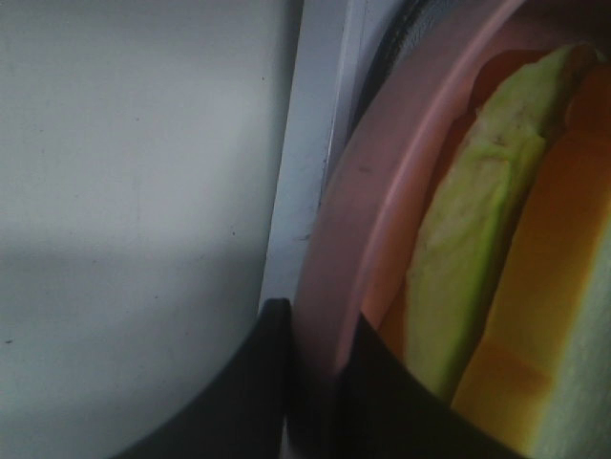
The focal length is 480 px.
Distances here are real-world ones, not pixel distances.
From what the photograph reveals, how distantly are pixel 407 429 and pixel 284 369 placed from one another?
32mm

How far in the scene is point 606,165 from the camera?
0.122 meters

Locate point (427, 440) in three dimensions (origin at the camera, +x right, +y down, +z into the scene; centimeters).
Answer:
(1.6, 3.0, 6.3)

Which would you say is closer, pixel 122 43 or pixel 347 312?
pixel 347 312

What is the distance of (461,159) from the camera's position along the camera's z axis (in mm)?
134

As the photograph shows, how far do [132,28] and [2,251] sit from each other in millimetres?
88

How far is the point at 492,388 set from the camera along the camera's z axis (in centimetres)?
12.7

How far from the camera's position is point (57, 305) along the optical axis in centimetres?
16.7

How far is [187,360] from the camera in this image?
198 millimetres

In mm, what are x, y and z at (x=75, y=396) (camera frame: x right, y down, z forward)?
(-82, 66, 173)

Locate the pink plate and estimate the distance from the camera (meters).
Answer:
(383,182), 0.084 meters

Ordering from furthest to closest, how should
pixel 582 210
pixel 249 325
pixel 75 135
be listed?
pixel 249 325 → pixel 75 135 → pixel 582 210

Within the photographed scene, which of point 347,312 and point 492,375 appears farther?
point 492,375

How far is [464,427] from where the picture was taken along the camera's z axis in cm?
6.7

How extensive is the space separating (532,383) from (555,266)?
0.031 m

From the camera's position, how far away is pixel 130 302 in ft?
0.596

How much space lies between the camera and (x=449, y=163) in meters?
0.134

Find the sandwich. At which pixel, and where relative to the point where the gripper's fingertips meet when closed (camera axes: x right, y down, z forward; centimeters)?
[477, 249], offset (4.8, -2.1, 1.3)

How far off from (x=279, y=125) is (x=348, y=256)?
0.135m
